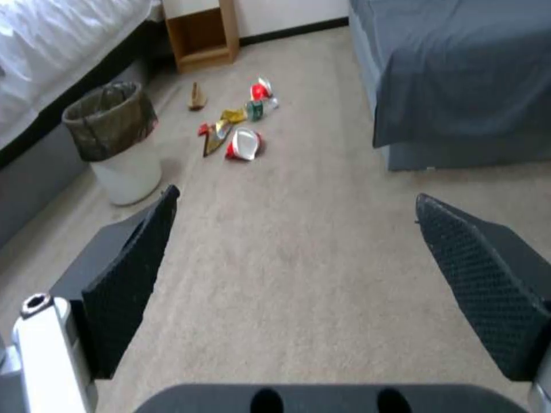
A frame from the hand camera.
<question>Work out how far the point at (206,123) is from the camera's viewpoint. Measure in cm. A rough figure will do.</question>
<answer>129 cm</answer>
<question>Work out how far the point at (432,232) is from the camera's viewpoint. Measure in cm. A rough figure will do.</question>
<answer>11 cm</answer>
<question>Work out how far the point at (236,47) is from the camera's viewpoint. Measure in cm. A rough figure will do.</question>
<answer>198 cm</answer>
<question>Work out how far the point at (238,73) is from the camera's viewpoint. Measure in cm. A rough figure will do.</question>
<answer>172 cm</answer>
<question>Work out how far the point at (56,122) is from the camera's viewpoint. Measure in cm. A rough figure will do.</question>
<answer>109 cm</answer>
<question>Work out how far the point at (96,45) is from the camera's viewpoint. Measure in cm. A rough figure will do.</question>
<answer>124 cm</answer>
